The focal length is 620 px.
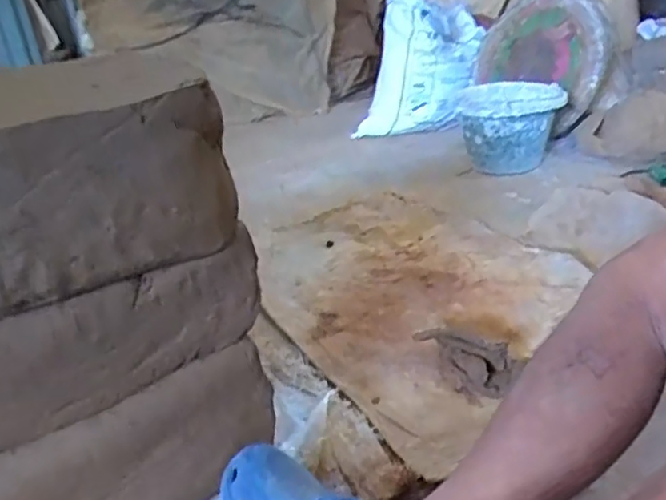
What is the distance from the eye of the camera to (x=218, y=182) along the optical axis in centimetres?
53.5

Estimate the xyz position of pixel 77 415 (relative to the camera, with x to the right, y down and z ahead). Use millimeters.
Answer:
(-224, 145, 540)

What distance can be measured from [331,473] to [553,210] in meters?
0.66

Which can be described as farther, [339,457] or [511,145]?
[511,145]

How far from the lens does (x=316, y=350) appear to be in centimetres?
85.0

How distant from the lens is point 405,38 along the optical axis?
1.58m

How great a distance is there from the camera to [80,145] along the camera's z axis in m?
0.44

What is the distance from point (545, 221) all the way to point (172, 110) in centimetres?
80.7

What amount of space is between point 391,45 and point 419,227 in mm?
612

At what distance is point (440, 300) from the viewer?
3.140 feet

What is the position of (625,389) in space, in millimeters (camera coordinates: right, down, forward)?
(246, 117, 519)

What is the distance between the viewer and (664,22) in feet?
4.92

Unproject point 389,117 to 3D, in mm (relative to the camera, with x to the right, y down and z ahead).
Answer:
(157, -368, 1718)

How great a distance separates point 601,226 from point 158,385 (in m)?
0.76

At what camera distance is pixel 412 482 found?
642mm

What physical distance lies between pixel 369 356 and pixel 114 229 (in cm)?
46.0

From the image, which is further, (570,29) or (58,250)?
(570,29)

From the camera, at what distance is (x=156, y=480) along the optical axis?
1.962 feet

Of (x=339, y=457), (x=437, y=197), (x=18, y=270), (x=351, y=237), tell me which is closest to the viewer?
(x=18, y=270)

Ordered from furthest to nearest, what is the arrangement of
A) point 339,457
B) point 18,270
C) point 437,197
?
1. point 437,197
2. point 339,457
3. point 18,270

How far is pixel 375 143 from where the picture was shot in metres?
1.72

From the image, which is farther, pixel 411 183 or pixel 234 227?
pixel 411 183

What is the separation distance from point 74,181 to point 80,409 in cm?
21.1
